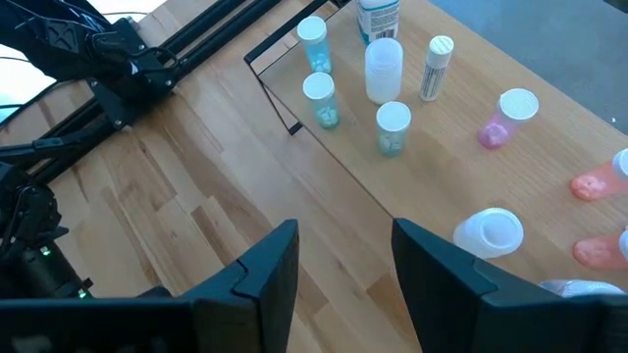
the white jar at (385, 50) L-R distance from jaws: right by 1.7 inches
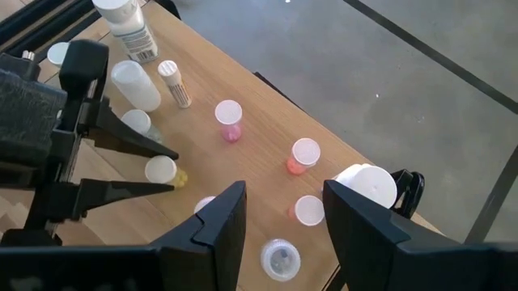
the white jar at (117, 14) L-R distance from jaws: left by 6.4 inches
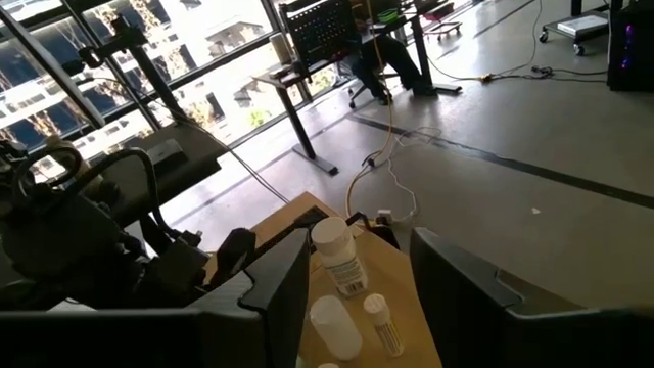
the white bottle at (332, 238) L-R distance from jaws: left by 0.5 inches
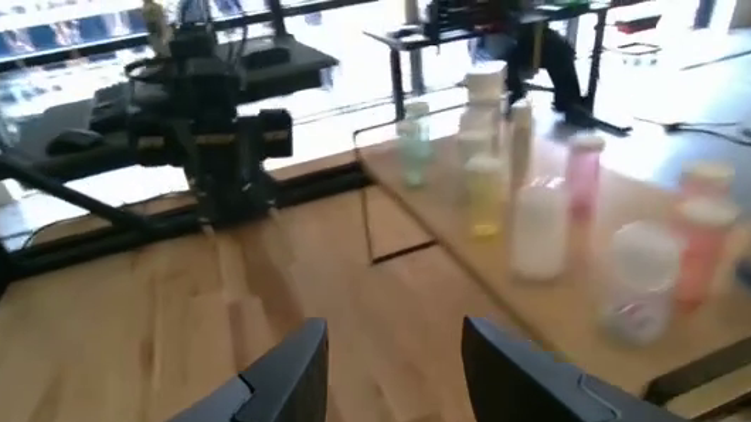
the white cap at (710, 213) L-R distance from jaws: right by 7.0 inches
